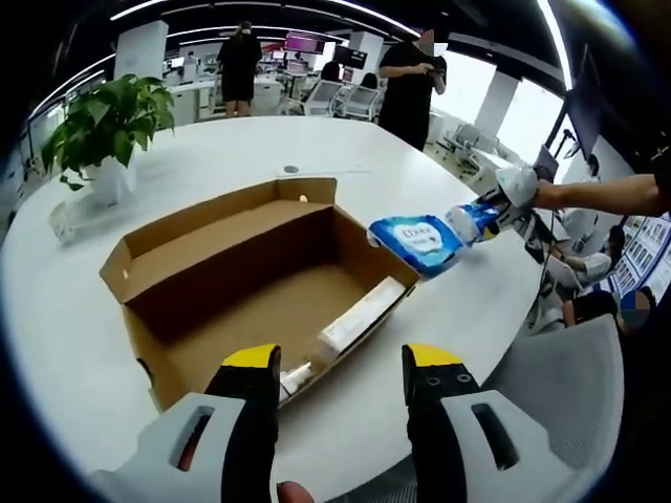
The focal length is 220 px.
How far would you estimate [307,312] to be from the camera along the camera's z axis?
0.911 feet

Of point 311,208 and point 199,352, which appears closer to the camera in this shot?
point 199,352

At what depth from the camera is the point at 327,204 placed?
0.304 m

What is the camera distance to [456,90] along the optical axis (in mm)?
3691

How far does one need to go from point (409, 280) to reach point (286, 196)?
0.256 metres

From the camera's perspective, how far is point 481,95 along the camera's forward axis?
3310 mm

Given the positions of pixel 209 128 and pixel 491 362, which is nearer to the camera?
pixel 491 362

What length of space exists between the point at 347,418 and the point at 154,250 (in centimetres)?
34.4

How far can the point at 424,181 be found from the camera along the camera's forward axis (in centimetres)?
68.2

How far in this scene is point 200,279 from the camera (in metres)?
0.202

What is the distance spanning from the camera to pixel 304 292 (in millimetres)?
297

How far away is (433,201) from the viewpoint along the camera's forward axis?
0.595 m

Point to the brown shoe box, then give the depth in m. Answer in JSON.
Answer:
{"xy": [262, 283], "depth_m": 0.289}

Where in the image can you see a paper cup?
[63,222]

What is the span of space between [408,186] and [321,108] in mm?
2332

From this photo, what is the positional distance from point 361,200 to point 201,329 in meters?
0.409

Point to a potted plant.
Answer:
[110,115]

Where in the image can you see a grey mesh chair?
(566,398)

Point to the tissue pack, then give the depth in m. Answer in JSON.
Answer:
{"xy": [469, 220], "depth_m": 0.390}

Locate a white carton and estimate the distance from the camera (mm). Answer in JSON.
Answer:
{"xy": [362, 314], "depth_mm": 222}

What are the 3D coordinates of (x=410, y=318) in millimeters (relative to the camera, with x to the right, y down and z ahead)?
(100, 102, 310)

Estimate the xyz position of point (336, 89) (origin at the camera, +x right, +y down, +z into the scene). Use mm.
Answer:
(-92, -1904, 2133)

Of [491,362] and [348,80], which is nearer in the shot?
[491,362]
